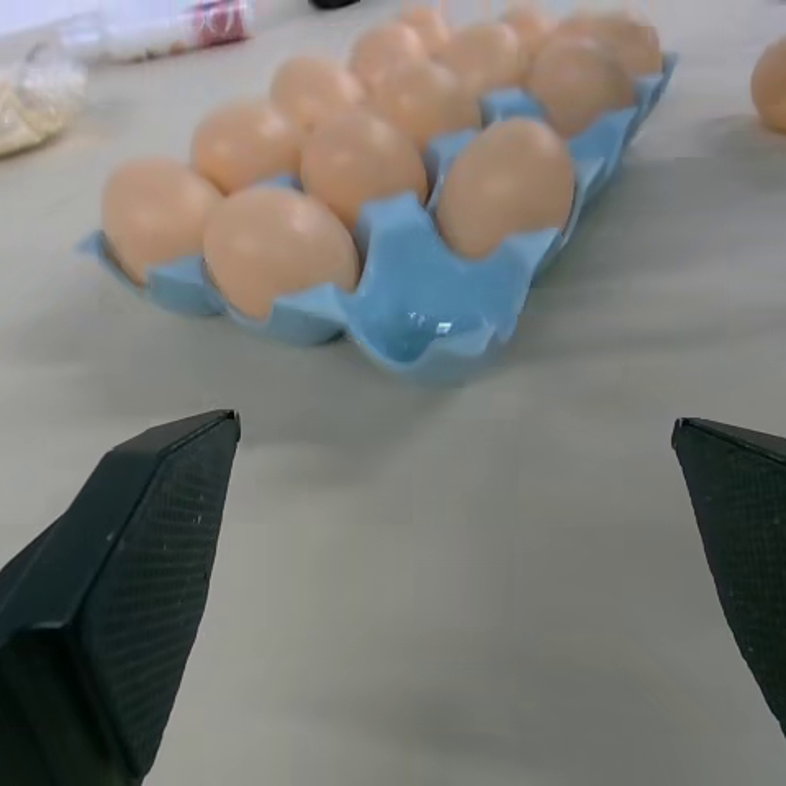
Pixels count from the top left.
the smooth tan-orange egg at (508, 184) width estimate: 4.0 centimetres.
